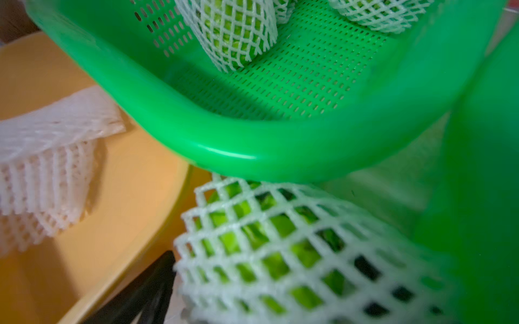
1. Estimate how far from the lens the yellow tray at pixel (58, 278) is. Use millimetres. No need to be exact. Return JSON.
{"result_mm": 127}
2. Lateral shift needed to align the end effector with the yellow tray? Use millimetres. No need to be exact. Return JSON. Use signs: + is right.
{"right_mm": -143}
